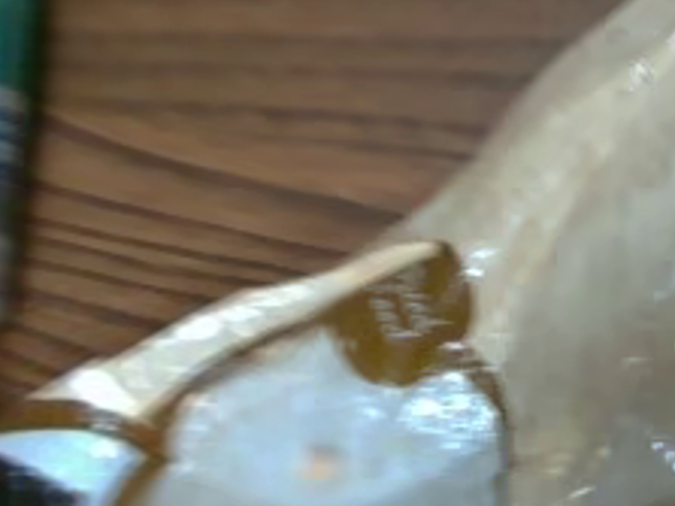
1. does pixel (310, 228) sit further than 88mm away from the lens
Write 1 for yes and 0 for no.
1
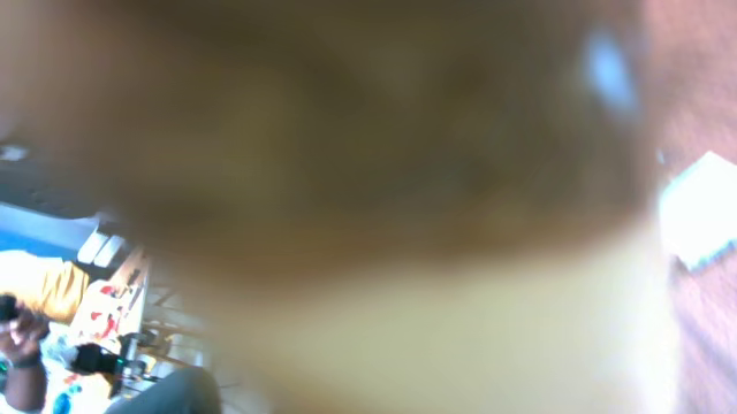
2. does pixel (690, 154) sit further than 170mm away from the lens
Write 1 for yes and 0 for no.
1
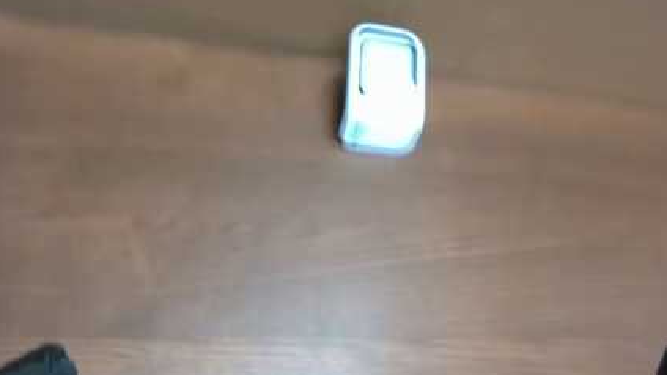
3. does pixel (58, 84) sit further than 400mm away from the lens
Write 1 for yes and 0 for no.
1
